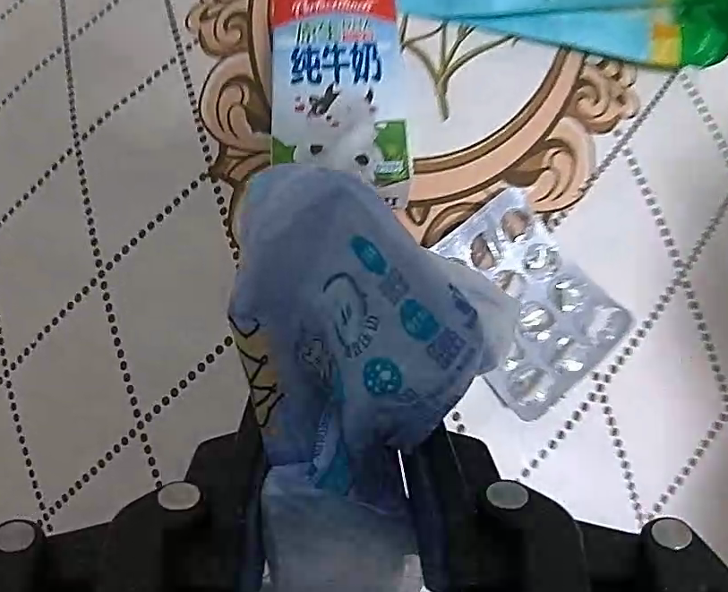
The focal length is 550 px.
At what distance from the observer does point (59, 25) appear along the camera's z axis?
0.790 feet

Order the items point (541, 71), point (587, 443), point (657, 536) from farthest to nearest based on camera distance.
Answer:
point (541, 71), point (587, 443), point (657, 536)

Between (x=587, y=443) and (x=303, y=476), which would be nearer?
(x=303, y=476)

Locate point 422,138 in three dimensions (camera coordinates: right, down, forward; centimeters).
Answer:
(2.6, -6.8, 23.0)

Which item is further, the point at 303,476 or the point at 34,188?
the point at 34,188

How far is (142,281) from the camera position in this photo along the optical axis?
0.716 feet

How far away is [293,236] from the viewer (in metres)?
0.093

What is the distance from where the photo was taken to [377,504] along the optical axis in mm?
88

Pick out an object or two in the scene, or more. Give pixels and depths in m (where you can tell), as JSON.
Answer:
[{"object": "table", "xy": [21, 196], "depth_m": 0.224}, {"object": "milk carton", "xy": [339, 80], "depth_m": 0.224}, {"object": "silver blister pack", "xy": [550, 313], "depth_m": 0.218}, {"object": "crumpled blue plastic bag", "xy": [362, 330]}]

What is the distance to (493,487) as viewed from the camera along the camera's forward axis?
0.080 metres

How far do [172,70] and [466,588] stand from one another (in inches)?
9.74

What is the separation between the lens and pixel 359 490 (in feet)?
0.281

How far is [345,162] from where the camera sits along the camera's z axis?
0.723ft

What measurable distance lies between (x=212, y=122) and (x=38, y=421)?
156mm

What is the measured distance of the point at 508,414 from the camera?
0.211 m

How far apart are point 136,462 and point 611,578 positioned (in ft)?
0.625

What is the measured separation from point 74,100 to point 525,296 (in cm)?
23.0

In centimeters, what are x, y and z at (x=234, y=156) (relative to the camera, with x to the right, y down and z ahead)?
(-5.6, -6.0, 22.8)
